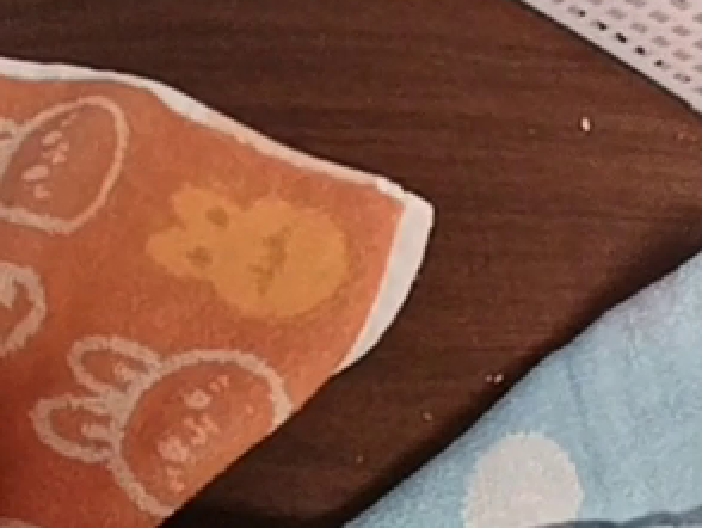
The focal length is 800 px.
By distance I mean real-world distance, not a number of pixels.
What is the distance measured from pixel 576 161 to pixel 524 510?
0.14 meters

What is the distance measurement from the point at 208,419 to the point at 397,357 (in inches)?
2.71

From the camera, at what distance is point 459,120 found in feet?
0.94

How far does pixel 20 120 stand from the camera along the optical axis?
9.03 inches

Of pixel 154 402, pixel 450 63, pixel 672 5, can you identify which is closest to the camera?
pixel 154 402

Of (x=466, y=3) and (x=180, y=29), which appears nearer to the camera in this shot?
(x=180, y=29)

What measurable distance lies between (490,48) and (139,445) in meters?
0.20

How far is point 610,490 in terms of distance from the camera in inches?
9.66

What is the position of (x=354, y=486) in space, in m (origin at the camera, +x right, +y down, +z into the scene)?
(0.001, 0.065, 0.230)

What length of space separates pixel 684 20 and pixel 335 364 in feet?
0.58

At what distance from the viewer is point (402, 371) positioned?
247 mm

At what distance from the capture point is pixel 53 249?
0.674ft

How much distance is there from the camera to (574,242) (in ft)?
0.93

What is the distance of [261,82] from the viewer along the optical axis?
264 millimetres

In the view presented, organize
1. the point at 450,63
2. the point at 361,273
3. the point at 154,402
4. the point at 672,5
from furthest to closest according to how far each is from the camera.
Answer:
the point at 450,63 > the point at 672,5 > the point at 361,273 > the point at 154,402

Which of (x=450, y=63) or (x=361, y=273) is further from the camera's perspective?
(x=450, y=63)

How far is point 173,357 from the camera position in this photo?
21.6 cm

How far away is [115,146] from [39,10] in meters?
0.07

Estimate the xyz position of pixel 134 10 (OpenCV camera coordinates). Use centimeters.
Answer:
(-7.2, -8.7, 25.8)

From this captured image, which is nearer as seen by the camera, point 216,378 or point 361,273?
point 216,378

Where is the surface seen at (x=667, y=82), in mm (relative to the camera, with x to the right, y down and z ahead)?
(131, -76, 311)

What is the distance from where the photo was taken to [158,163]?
0.781ft

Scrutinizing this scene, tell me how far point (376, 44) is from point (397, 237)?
8.1cm
